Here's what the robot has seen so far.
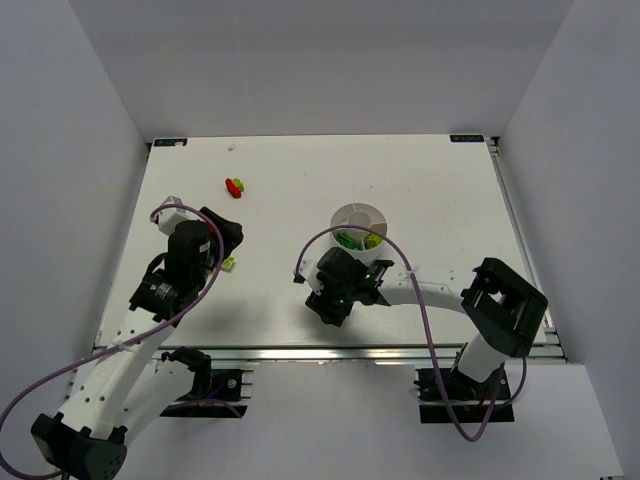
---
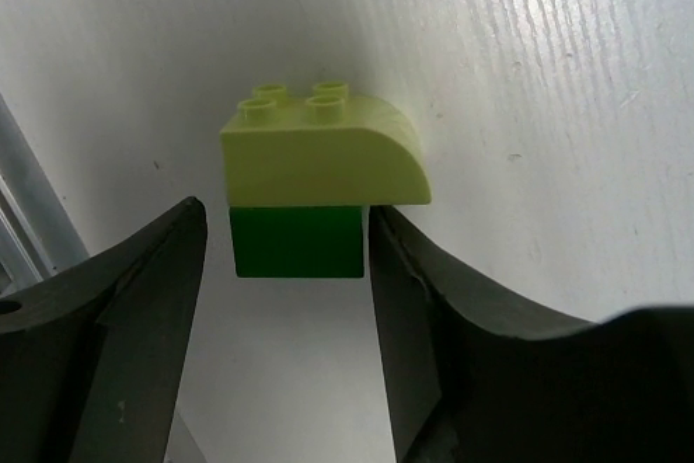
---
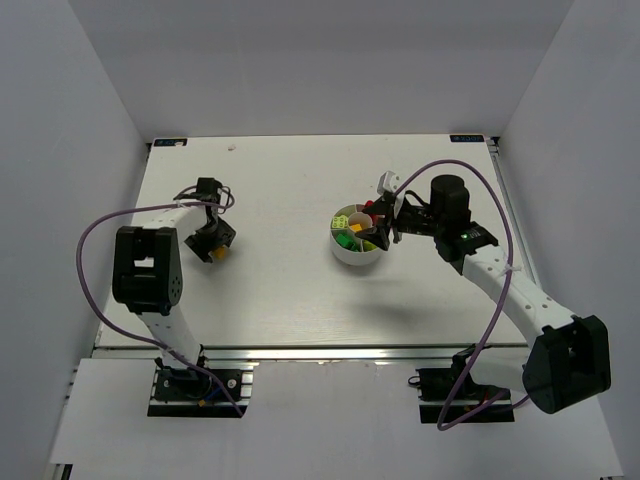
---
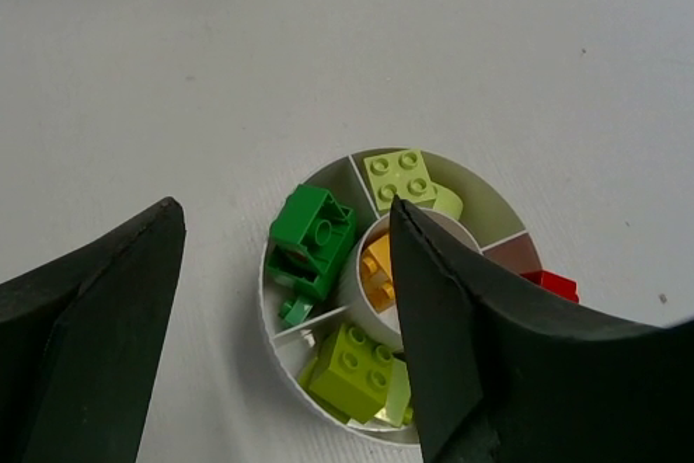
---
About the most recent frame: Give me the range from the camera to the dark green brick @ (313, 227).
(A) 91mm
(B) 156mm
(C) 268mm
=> (C) 268mm
